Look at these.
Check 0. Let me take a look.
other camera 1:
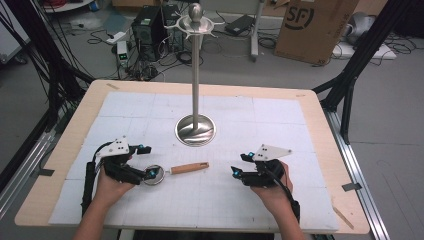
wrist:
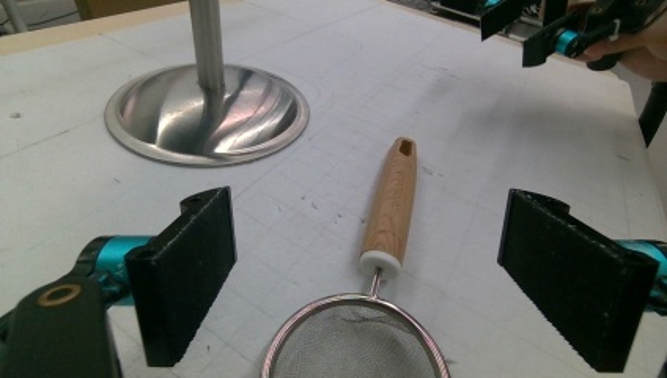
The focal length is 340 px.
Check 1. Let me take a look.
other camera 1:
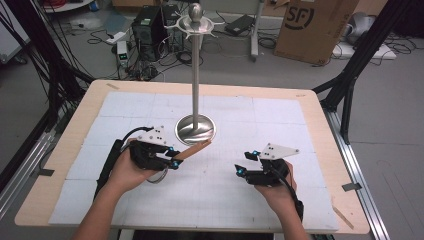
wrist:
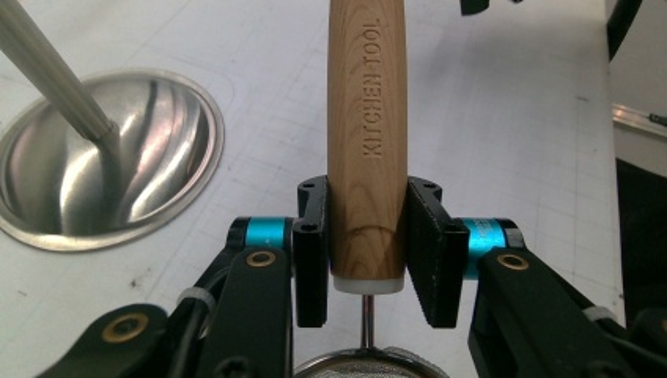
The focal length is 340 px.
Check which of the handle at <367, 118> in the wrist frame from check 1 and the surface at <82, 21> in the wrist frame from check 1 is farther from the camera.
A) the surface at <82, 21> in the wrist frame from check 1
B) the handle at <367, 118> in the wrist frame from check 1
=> A)
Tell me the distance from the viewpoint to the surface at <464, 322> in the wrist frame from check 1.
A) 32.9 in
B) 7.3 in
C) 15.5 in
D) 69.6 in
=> B)
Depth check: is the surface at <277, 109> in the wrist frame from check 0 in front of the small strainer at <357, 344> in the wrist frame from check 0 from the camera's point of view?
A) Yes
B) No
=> B)
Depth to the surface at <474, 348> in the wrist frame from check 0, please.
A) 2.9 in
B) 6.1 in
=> B)
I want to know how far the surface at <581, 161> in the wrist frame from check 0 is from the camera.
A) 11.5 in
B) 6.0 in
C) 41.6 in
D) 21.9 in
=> A)
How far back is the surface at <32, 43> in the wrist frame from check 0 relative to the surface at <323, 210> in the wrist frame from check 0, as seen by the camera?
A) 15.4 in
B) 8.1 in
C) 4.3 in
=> C)
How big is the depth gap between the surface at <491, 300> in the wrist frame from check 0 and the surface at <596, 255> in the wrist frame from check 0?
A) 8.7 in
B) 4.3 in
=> B)
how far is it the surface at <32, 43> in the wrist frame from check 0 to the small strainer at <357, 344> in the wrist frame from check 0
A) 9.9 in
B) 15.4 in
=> B)
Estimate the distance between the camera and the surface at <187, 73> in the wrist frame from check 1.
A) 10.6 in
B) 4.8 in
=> A)
